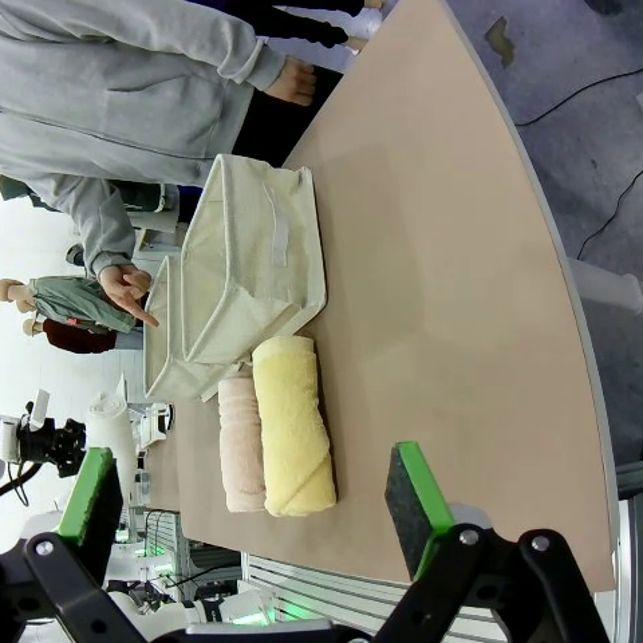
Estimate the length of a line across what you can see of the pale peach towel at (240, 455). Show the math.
True span ≈ 20.6 cm
Endpoints: (236, 374), (244, 510)
Span in pixels = √((244 - 236)² + (510 - 374)²) = 136 px
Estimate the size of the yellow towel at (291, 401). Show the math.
True span ≈ 20.9 cm
Endpoints: (285, 338), (302, 514)
Span in pixels = √((302 - 285)² + (514 - 338)²) = 177 px
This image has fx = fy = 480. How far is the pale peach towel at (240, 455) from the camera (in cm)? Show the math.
Depth = focal length × true span / span in pixels = 480 × 20.6 / 136 = 72.7 cm
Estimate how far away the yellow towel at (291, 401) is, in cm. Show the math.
Depth = focal length × true span / span in pixels = 480 × 20.9 / 177 = 56.7 cm
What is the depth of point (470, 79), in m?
0.368
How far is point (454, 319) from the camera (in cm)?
39.0
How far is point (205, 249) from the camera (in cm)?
84.3
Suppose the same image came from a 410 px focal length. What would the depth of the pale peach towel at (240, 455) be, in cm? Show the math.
Depth = focal length × true span / span in pixels = 410 × 20.6 / 136 = 62.1 cm
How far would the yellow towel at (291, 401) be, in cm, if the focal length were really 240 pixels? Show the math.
Depth = focal length × true span / span in pixels = 240 × 20.9 / 177 = 28.3 cm
